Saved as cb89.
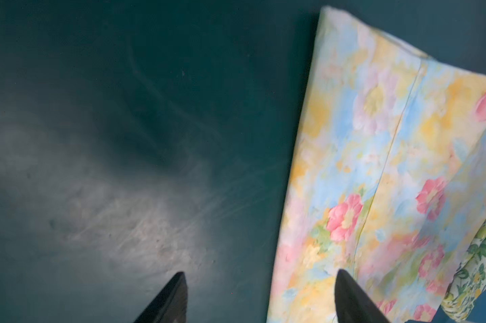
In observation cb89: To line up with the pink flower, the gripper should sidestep right.
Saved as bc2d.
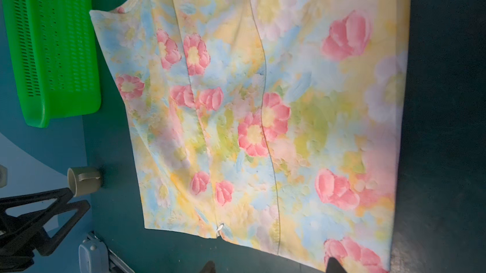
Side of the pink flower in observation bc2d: right.
